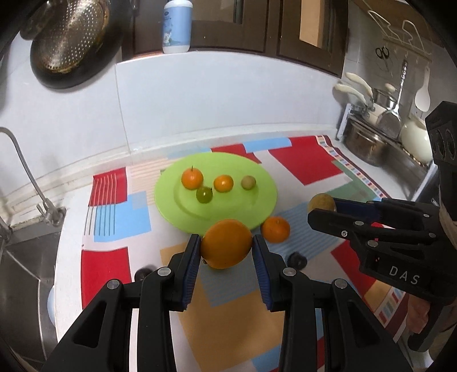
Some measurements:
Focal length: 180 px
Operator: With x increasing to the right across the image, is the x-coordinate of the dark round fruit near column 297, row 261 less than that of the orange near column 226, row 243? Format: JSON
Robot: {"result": "no"}
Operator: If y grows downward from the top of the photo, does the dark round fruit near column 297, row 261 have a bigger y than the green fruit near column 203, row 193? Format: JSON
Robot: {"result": "yes"}
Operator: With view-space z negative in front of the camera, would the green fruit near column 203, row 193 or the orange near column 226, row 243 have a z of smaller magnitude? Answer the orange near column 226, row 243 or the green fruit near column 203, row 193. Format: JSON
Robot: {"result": "the orange"}
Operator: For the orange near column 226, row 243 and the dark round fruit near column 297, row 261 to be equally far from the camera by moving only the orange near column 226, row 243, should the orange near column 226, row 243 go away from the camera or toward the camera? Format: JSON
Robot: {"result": "away from the camera"}
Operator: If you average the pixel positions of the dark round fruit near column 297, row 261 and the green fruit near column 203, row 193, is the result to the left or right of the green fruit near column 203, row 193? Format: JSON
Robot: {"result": "right"}
